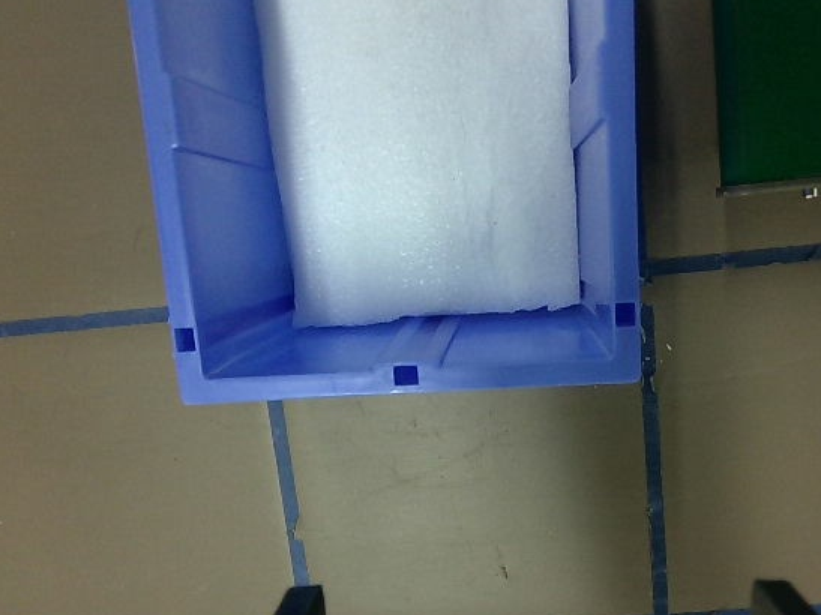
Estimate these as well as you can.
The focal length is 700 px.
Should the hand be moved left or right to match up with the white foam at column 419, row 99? Left
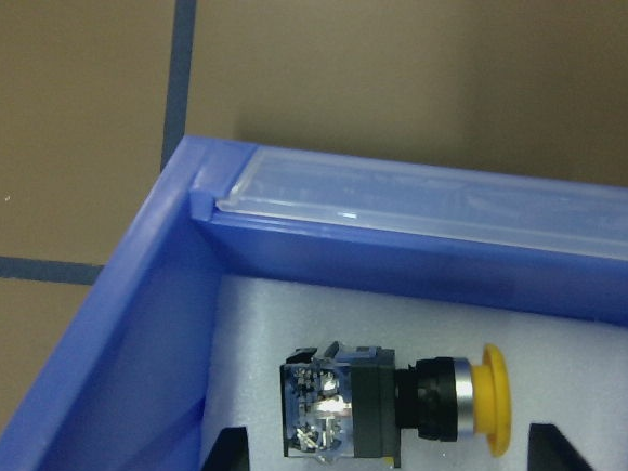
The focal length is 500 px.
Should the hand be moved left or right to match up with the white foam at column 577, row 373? Right
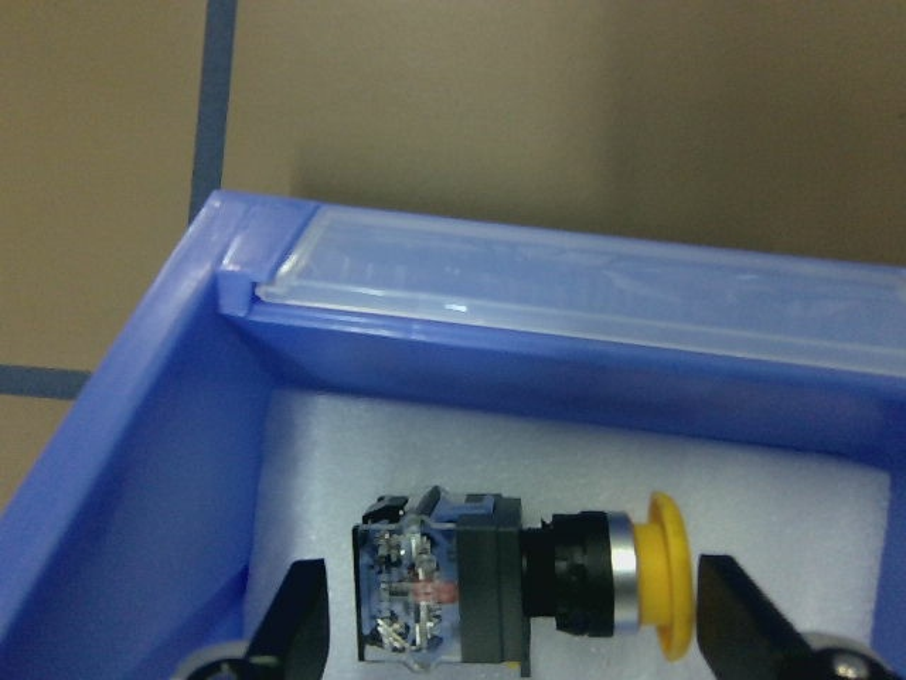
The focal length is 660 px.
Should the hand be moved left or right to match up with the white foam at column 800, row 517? Right
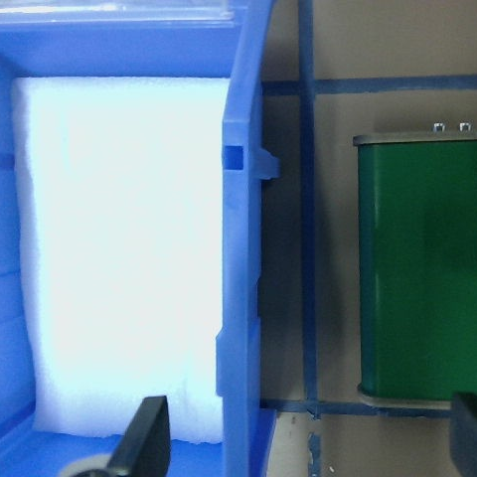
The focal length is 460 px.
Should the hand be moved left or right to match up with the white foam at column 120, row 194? Left
